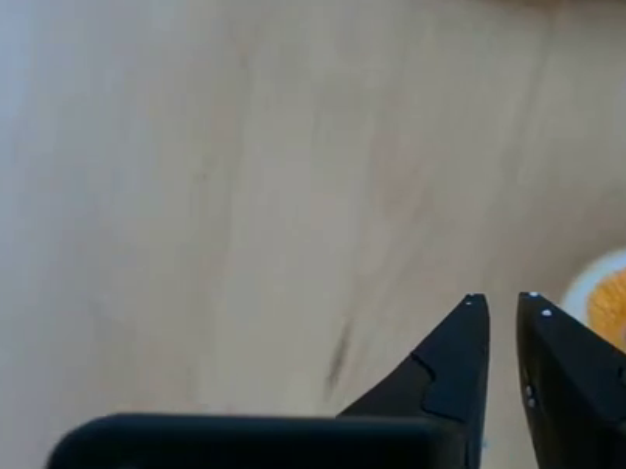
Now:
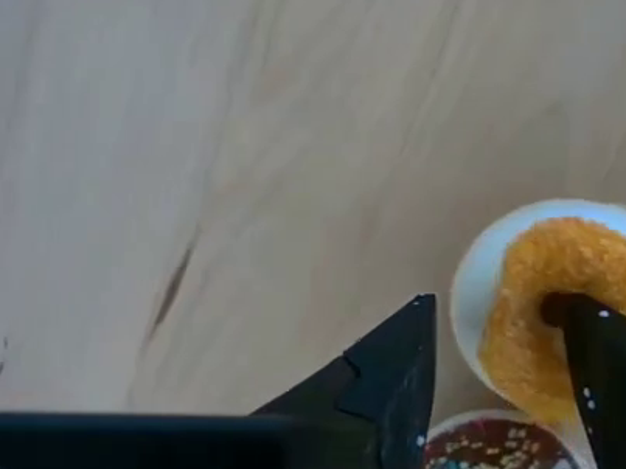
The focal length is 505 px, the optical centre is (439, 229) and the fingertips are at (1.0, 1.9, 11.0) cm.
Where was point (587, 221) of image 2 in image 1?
out of view
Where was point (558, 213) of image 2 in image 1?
[622, 263]
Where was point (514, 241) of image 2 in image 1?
[591, 292]
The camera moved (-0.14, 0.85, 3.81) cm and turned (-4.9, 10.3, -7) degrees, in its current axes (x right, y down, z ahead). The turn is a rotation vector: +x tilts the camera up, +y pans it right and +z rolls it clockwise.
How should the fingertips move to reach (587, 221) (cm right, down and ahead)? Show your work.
Same point in image 1: out of view, so can't triangulate
Depth by eye ≈ 9.9 cm
Right of the camera = (x − centre x) × depth ÷ focal length = (587 − 439) × 9.9 ÷ 505 = 2.9 cm
Down from the camera = (y − centre y) × depth ÷ focal length = (221 − 229) × 9.9 ÷ 505 = -0.2 cm
Offset = (right, down, depth) − fingertips = (2.9, -0.2, 9.9) − (1.0, 1.9, 11.0) = (1.9, -2.1, -1.1) cm
Would closing now pinch that exact spot? no
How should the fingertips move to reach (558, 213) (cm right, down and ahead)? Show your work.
Same point in image 1: (622, 263)
Lens distortion: small
Corrected for the turn = (622, 263) rotated by (4.9, -10.3, 7) degrees = (522, 235)
Disparity in x = 522 − 558 = -36 px
Pixels from centre = 522 − 439 = 83 px
Depth = (focal length × move right − pixels from centre × move ahead) ÷ disparity = (505 × (-0.14) − 83 × 3.81) ÷ (-36) = (-70.7 − 316.23) ÷ (-36) = -386.93 ÷ (-36) = 10.7 cm
Right of the camera = (x − centre x) × depth ÷ focal length = (558 − 439) × 10.7 ÷ 505 = 2.5 cm
Down from the camera = (y − centre y) × depth ÷ focal length = (213 − 229) × 10.7 ÷ 505 = -0.3 cm
Offset = (right, down, depth) − fingertips = (2.5, -0.3, 10.7) − (1.0, 1.9, 11.0) = (1.5, -2.2, -0.3) cm
Would closing now pinch that exact spot? no
